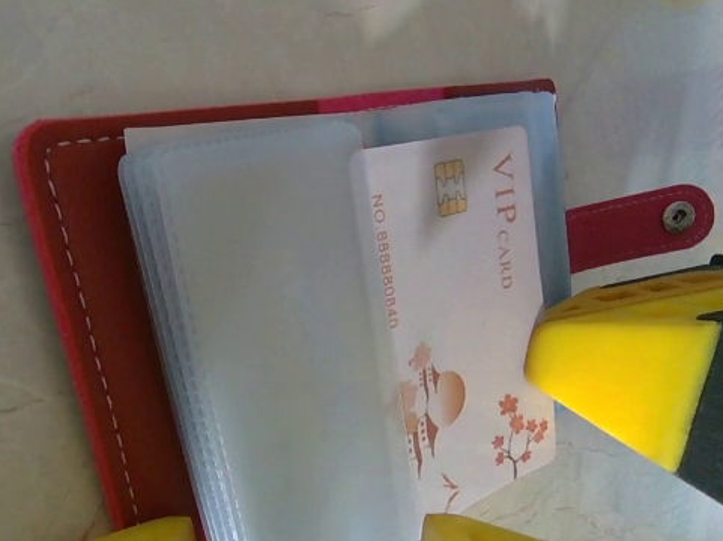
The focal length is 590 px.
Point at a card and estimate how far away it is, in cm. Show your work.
Pixel: (453, 242)
Endpoints: (440, 139), (475, 501)
Apparent span = √((475 − 440)² + (501 − 139)²) = 364 px
Physical span ≈ 8.5 cm
Distance = focal length × physical span / apparent span = 590 × 8.5 / 364 = 13.8 cm
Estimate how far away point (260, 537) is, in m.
0.093
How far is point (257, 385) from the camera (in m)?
0.091
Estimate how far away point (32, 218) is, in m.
0.076
